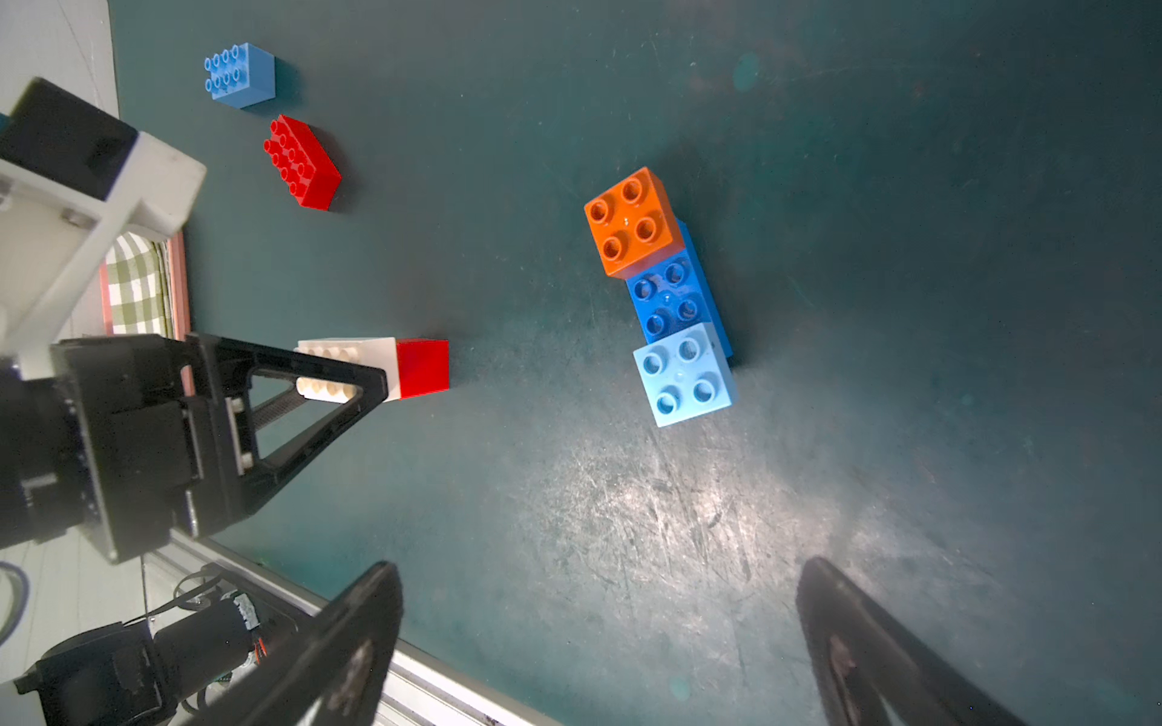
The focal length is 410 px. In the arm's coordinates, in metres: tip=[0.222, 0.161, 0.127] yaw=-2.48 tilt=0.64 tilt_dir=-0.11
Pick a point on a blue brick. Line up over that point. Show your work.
Blue brick: pixel (669, 294)
Spot straight below the gripper: (702, 460)
Error right in the image ≈ -0.011 m
Error up in the image ≈ 0.074 m
Image right, in the arm's axes = (cos(yaw), sin(yaw)) = (cos(-2.48), sin(-2.48)) = (-0.789, -0.614)
Image up, in the arm's axes = (-sin(yaw), cos(yaw)) = (0.614, -0.789)
Move = error right × image right + error up × image up = -0.011 × (-0.789, -0.614) + 0.074 × (0.614, -0.789) = (0.054, -0.052) m
Goal = tip + move = (0.222, 0.161) + (0.054, -0.052) = (0.276, 0.109) m
Length of the move = √(0.054² + (-0.052)²) = 0.075 m
Lined up before the move (within 0.02 m)? 0.075 ≥ 0.02, so no
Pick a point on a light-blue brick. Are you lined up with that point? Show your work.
Light-blue brick: pixel (683, 375)
Spot straight below the gripper: (702, 460)
Error right in the image ≈ 0.001 m
Error up in the image ≈ 0.042 m
Image right, in the arm's axes = (cos(yaw), sin(yaw)) = (cos(-2.48), sin(-2.48)) = (-0.789, -0.614)
Image up, in the arm's axes = (-sin(yaw), cos(yaw)) = (0.614, -0.789)
Move = error right × image right + error up × image up = 0.001 × (-0.789, -0.614) + 0.042 × (0.614, -0.789) = (0.025, -0.034) m
Goal = tip + move = (0.222, 0.161) + (0.025, -0.034) = (0.247, 0.127) m
Length of the move = √(0.025² + (-0.034)²) = 0.042 m
Lined up (within 0.02 m)? 0.042 ≥ 0.02, so no
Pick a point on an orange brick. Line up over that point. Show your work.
Orange brick: pixel (629, 221)
Spot straight below the gripper: (702, 460)
Error right in the image ≈ -0.022 m
Error up in the image ≈ 0.102 m
Image right, in the arm's axes = (cos(yaw), sin(yaw)) = (cos(-2.48), sin(-2.48)) = (-0.789, -0.614)
Image up, in the arm's axes = (-sin(yaw), cos(yaw)) = (0.614, -0.789)
Move = error right × image right + error up × image up = -0.022 × (-0.789, -0.614) + 0.102 × (0.614, -0.789) = (0.080, -0.067) m
Goal = tip + move = (0.222, 0.161) + (0.080, -0.067) = (0.302, 0.094) m
Length of the move = √(0.080² + (-0.067)²) = 0.104 m
Lined up before the move (within 0.02 m)? 0.104 ≥ 0.02, so no
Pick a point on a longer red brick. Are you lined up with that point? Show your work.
Longer red brick: pixel (302, 162)
Spot straight below the gripper: (702, 460)
Error right in the image ≈ -0.296 m
Error up in the image ≈ 0.181 m
Image right, in the arm's axes = (cos(yaw), sin(yaw)) = (cos(-2.48), sin(-2.48)) = (-0.789, -0.614)
Image up, in the arm's axes = (-sin(yaw), cos(yaw)) = (0.614, -0.789)
Move = error right × image right + error up × image up = -0.296 × (-0.789, -0.614) + 0.181 × (0.614, -0.789) = (0.345, 0.039) m
Goal = tip + move = (0.222, 0.161) + (0.345, 0.039) = (0.567, 0.200) m
Length of the move = √(0.345² + 0.039²) = 0.347 m
Lined up (within 0.02 m)? 0.347 ≥ 0.02, so no
